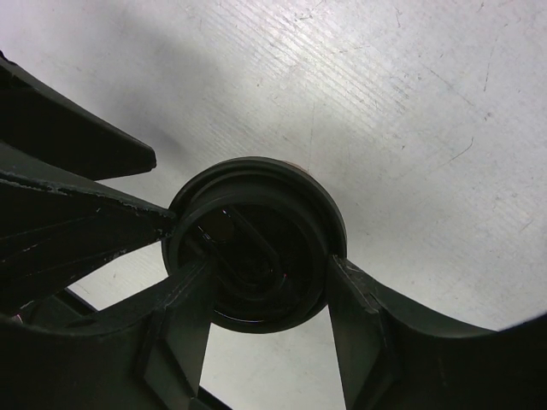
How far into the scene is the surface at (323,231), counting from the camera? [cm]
Maybe 14.6 cm.
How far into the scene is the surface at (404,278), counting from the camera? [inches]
Depth: 9.8 in.
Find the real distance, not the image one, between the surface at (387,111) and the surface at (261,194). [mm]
Just about 128 mm.
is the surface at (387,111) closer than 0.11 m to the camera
nope
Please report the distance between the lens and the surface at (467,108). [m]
0.212 m or so.
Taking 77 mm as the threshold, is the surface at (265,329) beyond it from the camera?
yep
